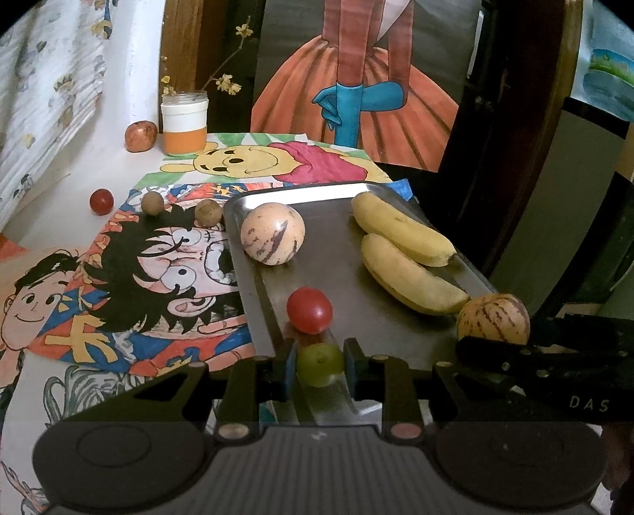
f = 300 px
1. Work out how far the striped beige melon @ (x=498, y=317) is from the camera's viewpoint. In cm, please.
about 15.9 centimetres
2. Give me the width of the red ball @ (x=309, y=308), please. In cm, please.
about 2.8 centimetres
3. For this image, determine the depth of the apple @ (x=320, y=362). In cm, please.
about 14.6 centimetres
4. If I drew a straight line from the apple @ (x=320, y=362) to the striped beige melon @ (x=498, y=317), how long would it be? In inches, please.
about 4.5 inches
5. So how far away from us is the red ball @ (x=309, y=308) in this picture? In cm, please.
about 18.5 centimetres
